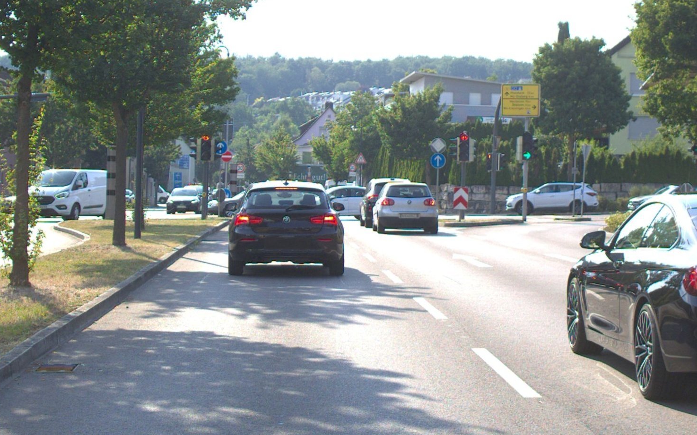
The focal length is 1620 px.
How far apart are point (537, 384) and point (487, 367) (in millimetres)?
1112

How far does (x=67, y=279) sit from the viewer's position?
68.6ft

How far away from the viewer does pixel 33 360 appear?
1200 cm

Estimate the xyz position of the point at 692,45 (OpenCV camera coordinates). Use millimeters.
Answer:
(7675, -3820, 36130)

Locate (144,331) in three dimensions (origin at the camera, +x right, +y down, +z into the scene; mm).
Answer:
(-1958, 1088, 15548)

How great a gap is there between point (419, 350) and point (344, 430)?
4.43 metres

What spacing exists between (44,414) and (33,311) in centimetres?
596

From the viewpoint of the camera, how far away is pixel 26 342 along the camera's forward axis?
13.4 metres

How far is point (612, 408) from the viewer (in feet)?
34.8

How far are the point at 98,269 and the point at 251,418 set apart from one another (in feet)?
44.9

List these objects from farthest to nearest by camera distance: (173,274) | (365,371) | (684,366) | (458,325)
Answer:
1. (173,274)
2. (458,325)
3. (365,371)
4. (684,366)

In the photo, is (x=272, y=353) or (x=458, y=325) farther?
(x=458, y=325)

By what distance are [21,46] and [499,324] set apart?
6392mm

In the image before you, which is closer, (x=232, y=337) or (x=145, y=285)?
(x=232, y=337)

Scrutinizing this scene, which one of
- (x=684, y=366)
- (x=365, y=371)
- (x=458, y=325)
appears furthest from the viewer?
(x=458, y=325)

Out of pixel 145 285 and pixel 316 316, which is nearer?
pixel 316 316

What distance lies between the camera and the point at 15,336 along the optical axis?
13620mm

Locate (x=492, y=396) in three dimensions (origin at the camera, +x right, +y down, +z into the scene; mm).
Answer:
(991, 1223, 11167)

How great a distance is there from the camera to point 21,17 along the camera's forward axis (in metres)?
17.6

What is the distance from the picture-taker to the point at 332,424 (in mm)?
9856

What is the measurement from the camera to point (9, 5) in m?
17.9

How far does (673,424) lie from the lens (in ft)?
32.7

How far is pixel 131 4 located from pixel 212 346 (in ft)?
20.4
